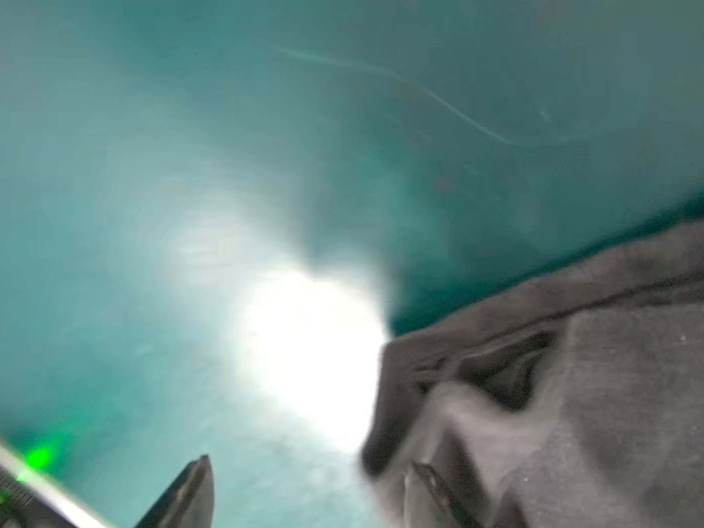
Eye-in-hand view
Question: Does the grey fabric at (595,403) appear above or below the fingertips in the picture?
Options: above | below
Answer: above

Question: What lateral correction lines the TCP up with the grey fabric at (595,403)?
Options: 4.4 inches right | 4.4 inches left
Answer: 4.4 inches right

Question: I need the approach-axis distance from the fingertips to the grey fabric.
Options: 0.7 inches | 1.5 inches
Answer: 1.5 inches

